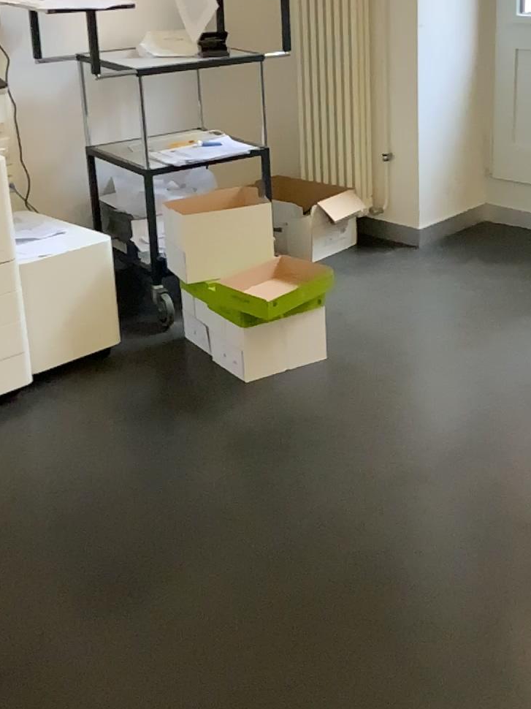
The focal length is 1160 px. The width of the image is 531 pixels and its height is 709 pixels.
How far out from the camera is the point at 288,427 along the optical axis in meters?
3.36

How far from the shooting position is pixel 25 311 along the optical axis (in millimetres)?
3605

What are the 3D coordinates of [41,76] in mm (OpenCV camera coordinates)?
(-825, -1026, 4270)

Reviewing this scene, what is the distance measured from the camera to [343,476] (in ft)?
10.1

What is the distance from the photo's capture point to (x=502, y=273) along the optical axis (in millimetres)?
4434

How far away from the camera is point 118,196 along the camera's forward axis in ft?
14.8

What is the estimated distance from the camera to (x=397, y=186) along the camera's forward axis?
188 inches

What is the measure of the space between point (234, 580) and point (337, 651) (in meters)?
0.35

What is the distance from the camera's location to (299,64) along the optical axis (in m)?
4.69

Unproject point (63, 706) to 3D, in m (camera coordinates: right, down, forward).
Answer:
(-0.38, 0.66, 2.31)

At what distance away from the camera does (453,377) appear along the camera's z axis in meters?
3.60

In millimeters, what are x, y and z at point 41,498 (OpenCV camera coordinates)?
(-563, 358, 3043)

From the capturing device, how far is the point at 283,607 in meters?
2.56
